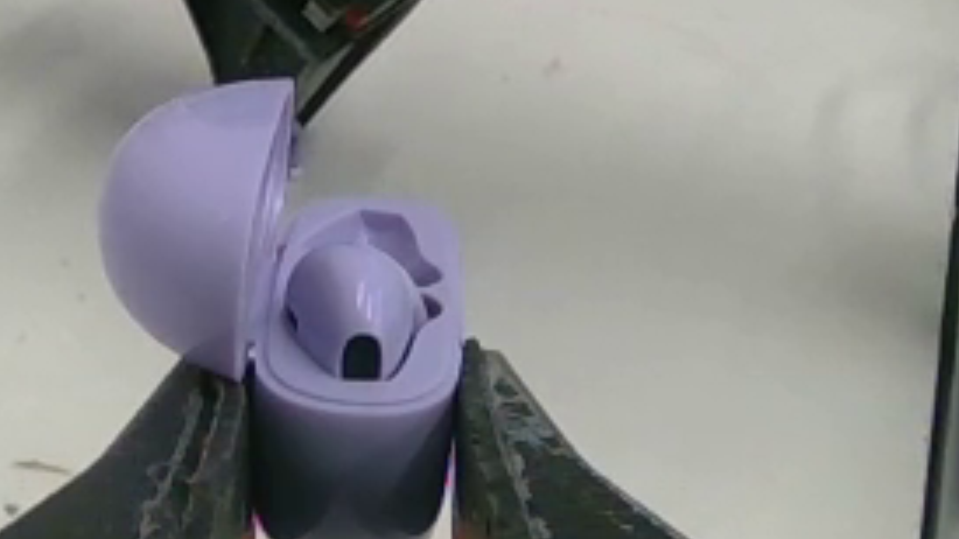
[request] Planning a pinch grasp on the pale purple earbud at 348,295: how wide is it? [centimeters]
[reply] 1.3 cm
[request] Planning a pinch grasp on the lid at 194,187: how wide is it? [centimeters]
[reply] 1.8 cm
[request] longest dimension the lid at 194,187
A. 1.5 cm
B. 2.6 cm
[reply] B
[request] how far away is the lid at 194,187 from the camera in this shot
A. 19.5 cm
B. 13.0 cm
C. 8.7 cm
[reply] B
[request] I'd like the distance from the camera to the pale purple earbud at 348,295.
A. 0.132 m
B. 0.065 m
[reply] A
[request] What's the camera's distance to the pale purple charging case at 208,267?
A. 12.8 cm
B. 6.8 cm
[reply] A
